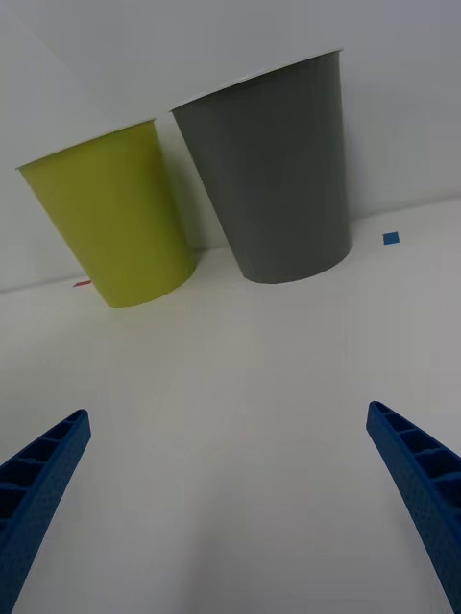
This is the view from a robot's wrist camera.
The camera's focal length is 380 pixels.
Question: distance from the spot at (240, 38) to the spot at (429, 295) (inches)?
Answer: about 16.4 in

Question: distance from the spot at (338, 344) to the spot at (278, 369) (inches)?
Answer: about 2.4 in

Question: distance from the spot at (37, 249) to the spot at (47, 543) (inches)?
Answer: about 25.7 in

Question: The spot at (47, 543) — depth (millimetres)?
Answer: about 255 mm

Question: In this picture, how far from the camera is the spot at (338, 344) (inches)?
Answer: about 13.5 in

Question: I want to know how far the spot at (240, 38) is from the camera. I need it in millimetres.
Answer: about 500 mm

